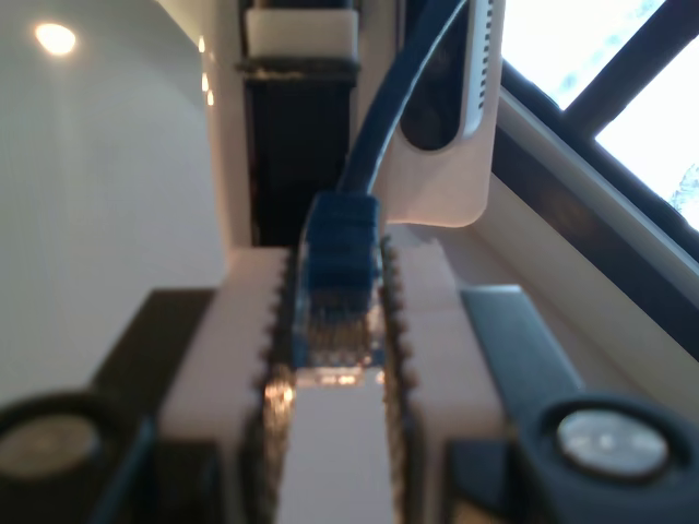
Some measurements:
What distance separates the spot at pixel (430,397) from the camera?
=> Maybe 8.0 cm.
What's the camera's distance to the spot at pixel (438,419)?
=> 8.0 cm or so.
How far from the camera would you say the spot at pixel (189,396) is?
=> It's 8.1 cm away.
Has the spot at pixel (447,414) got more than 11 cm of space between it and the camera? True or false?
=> False.
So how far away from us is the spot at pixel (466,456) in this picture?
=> Estimated at 7.4 cm.
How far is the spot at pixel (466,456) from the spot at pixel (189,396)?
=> Best guess: 3.3 cm.
